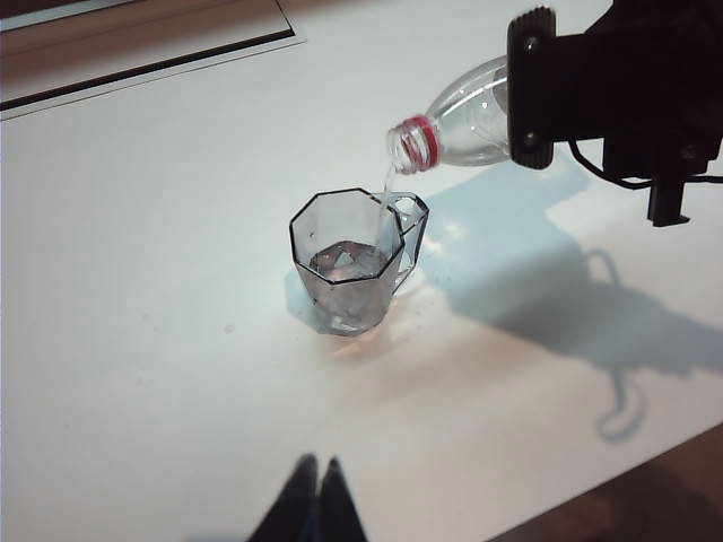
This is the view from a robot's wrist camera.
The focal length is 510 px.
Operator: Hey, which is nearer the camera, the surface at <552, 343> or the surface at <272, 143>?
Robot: surface at <552, 343>
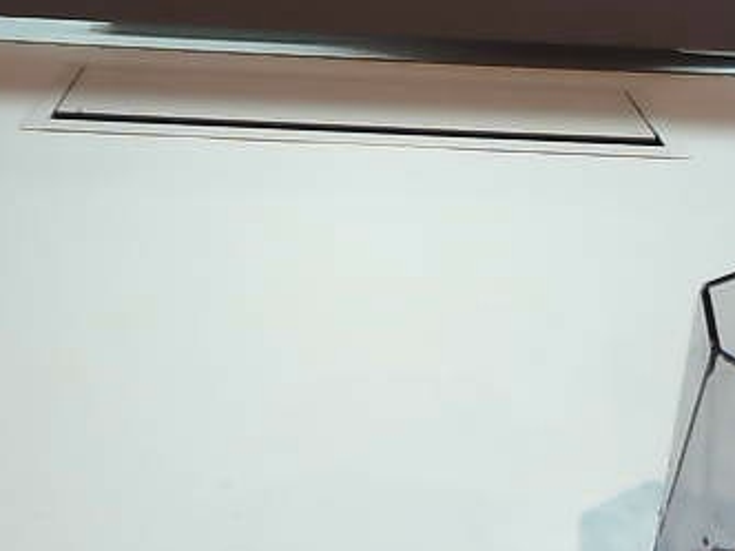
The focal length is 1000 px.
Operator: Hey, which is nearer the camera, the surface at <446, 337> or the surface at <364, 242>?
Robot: surface at <446, 337>
